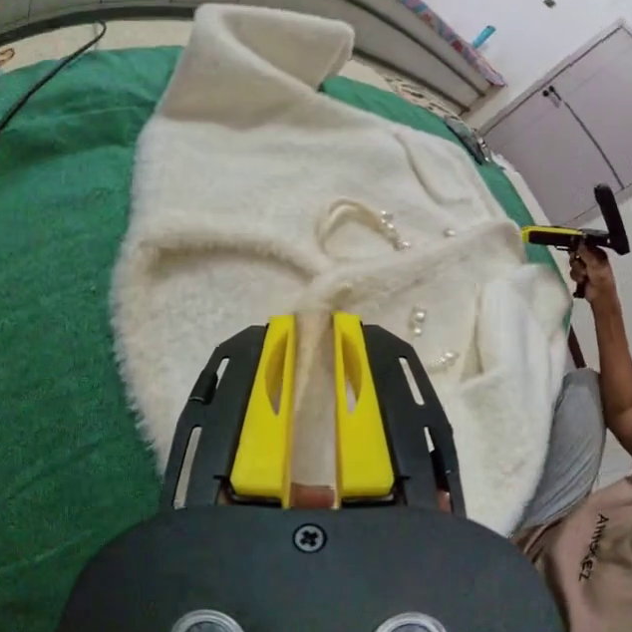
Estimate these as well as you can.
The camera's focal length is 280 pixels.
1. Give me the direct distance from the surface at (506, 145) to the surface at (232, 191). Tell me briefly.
Looks like 247.6 cm.
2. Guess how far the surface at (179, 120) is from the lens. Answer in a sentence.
I'd say 18.0 cm.
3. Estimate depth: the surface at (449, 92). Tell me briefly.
Close to 143.5 cm.
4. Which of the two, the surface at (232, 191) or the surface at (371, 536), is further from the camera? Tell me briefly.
Looks like the surface at (232, 191).
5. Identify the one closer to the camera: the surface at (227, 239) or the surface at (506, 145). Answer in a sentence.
It looks like the surface at (227, 239) is nearer.
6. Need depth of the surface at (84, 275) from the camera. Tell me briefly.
Somewhere near 12.1 cm.
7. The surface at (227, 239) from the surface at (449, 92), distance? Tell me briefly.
Estimated: 219.6 cm.
